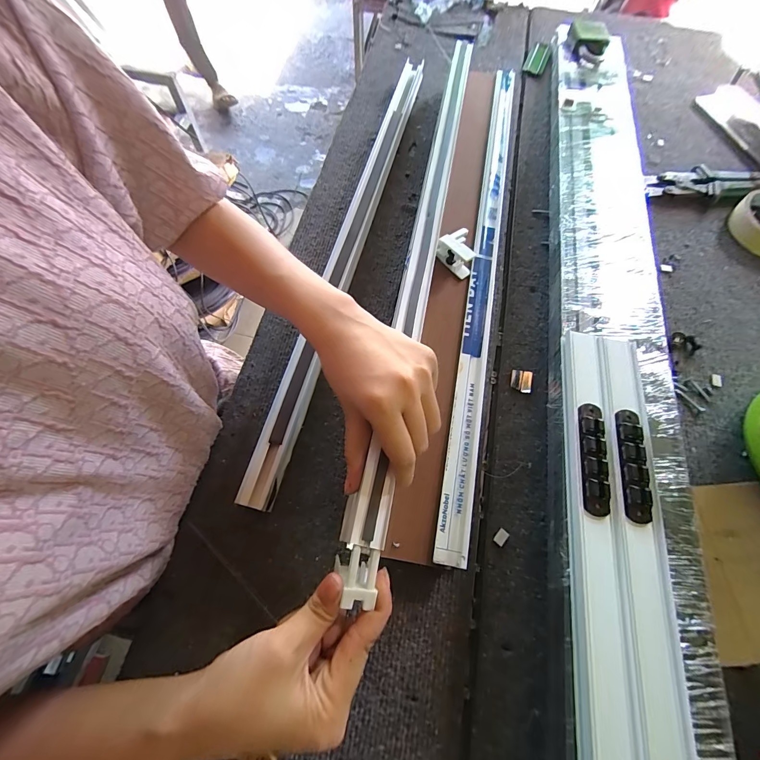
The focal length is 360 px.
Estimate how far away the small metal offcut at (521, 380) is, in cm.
35.5
